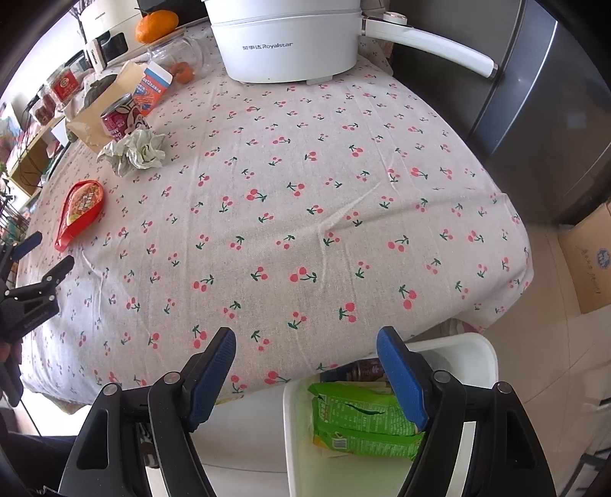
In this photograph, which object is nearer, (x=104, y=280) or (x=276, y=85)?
(x=104, y=280)

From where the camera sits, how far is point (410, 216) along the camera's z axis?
175 millimetres

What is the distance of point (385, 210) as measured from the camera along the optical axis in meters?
0.17

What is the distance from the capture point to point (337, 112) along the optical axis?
0.23m

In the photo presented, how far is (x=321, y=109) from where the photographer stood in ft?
0.77

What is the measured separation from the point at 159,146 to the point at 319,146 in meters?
0.20

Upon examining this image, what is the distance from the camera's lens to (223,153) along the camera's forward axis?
0.22 meters

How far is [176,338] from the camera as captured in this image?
0.15 metres

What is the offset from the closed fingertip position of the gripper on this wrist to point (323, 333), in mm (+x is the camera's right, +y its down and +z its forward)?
(10, 6, 22)

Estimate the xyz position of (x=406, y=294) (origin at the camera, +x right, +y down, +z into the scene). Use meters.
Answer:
(0.070, 0.018, 0.156)

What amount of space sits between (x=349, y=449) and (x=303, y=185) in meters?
0.37

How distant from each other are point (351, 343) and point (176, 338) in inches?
5.10

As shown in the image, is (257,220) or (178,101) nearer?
(257,220)

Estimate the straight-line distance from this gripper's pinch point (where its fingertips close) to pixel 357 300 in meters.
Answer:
0.05

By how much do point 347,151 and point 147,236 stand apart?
0.695 ft

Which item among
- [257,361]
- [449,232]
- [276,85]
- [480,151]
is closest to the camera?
[257,361]

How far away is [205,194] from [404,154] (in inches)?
7.82

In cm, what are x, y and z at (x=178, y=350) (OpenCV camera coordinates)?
(-9.7, 6.2, 15.1)

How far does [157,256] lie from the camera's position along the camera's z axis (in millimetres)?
180

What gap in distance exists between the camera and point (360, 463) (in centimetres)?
28.2

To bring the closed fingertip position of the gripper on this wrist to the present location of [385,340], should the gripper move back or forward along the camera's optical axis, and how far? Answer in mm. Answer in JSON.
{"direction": "back", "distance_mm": 25}

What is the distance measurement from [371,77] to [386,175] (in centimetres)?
22.3

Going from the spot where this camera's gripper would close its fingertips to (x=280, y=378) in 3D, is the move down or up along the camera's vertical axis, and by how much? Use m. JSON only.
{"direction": "down", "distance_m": 0.037}

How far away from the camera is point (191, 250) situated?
180 mm

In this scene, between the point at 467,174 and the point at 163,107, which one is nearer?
the point at 467,174

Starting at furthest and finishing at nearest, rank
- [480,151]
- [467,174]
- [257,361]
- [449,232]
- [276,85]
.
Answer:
[480,151] > [276,85] > [467,174] > [449,232] > [257,361]

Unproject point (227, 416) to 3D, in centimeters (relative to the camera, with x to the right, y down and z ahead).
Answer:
(-16.4, 30.5, 39.6)
